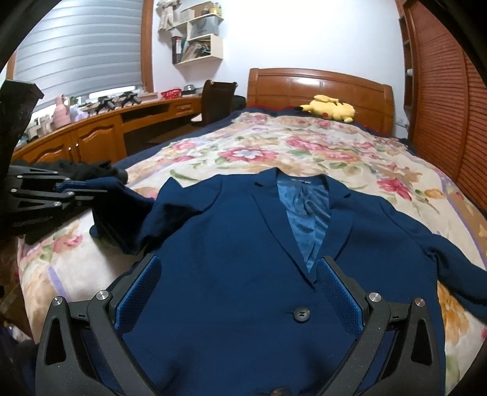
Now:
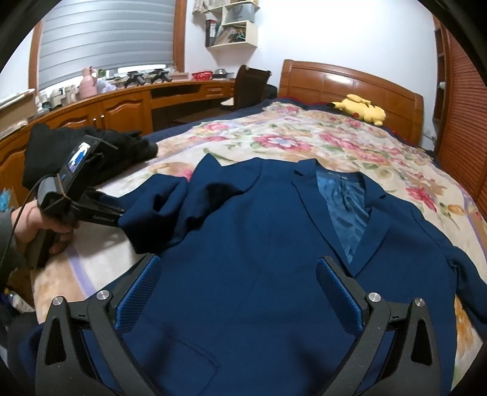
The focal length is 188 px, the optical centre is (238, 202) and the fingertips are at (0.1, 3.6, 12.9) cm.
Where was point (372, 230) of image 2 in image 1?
[332, 232]
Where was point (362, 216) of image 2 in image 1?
[324, 218]
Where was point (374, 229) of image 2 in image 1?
[335, 231]
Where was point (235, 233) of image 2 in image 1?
[191, 251]
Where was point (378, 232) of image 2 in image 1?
[340, 233]
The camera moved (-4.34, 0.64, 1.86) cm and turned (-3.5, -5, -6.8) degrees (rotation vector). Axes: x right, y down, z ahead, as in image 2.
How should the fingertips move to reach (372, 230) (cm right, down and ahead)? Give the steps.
Same point in image 1: (332, 232)
Lens distortion: too large to triangulate
Depth ~ 23.4 cm
Right of the camera ~ 20.8 cm
Down from the camera ~ 4.4 cm
Offset = (right, down, depth) - fingertips = (20.8, 4.4, 23.4) - (0.1, 3.6, 12.9) = (20.7, 0.8, 10.5) cm
Between the fingers? no
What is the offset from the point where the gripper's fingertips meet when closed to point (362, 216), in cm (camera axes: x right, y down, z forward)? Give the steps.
Same point in image 1: (324, 218)
Lens distortion: too large to triangulate
Depth ~ 27.4 cm
Right of the camera ~ 21.7 cm
Down from the camera ~ 2.5 cm
Offset = (right, down, depth) - fingertips = (21.7, 2.5, 27.4) - (0.1, 3.6, 12.9) = (21.6, -1.1, 14.5) cm
Between the fingers? no
